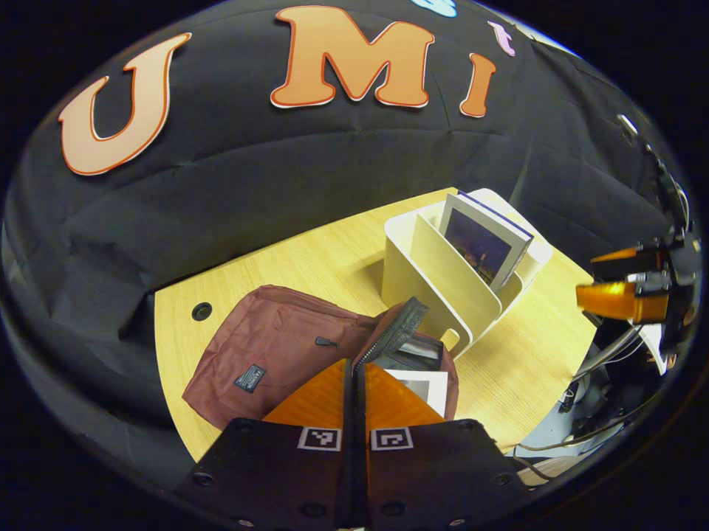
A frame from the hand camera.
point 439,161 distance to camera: 67.0 cm
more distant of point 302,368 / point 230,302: point 230,302
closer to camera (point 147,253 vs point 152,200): point 152,200
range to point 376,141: 49.0 cm
